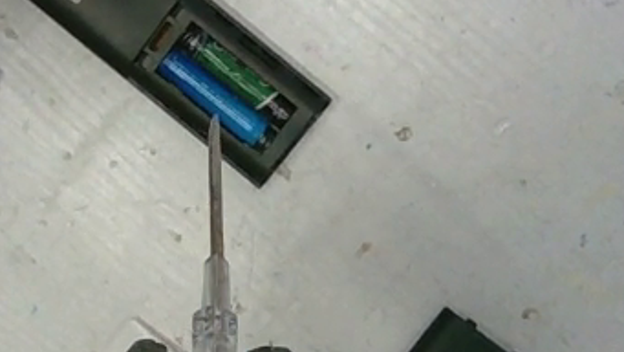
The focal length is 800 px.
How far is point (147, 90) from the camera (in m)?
0.279
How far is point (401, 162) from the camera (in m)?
0.279
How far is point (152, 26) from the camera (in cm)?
27.0
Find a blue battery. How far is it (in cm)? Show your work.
Position in the image: (180, 68)
Opposite edges: (164, 57), (262, 137)
Apparent span = sqrt((262 - 164)^2 + (137 - 57)^2) = 127 px
True span ≈ 4.3 cm
Distance = focal length * true span / apparent span = 800 * 4.3 / 127 = 27.1 cm
